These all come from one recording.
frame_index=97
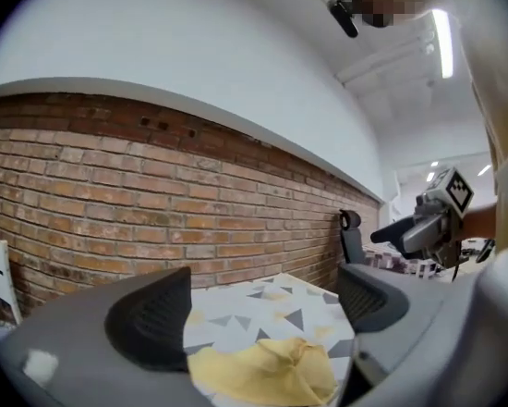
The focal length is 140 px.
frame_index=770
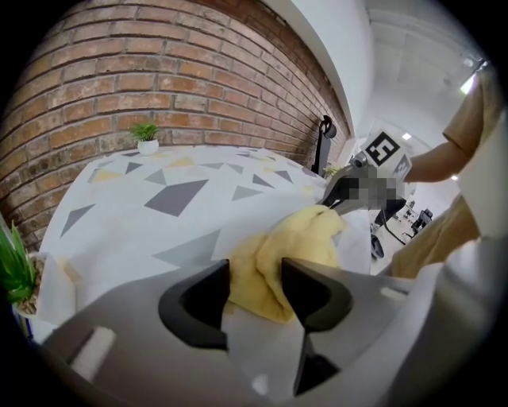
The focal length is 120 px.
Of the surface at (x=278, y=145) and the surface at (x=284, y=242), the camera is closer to the surface at (x=284, y=242).
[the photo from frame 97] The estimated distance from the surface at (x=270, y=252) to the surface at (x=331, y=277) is 73.3cm.
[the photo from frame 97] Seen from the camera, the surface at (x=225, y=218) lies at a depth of 56.6cm.
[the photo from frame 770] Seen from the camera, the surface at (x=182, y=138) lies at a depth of 35.8cm.
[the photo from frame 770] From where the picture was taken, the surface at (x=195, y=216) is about 14.9cm away.
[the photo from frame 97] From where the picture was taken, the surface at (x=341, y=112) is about 101.8cm away.
